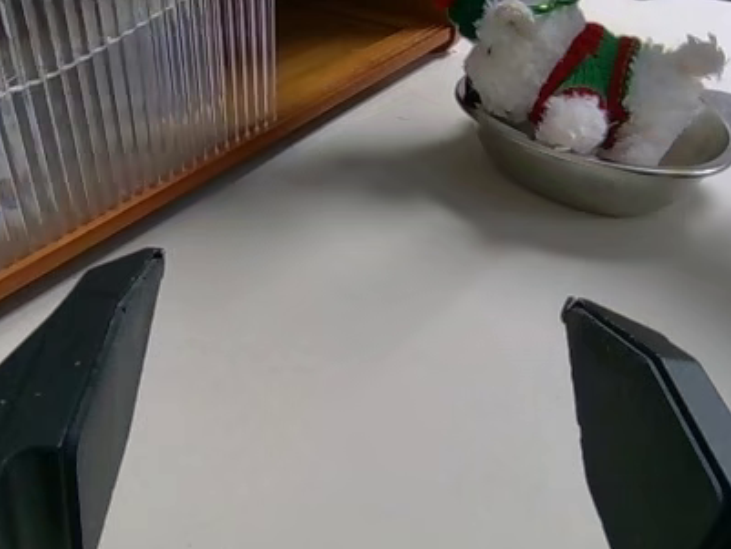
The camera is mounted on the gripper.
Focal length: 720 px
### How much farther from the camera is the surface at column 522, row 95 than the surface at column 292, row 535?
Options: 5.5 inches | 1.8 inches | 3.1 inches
5.5 inches

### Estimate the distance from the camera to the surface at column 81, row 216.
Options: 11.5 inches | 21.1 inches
11.5 inches

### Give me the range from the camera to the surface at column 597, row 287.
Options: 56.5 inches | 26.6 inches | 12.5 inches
12.5 inches

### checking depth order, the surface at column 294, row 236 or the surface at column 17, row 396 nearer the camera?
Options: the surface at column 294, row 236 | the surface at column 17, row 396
the surface at column 17, row 396

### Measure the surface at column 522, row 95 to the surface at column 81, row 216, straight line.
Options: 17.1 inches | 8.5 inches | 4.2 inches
8.5 inches

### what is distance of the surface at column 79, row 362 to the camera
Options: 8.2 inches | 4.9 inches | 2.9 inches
2.9 inches

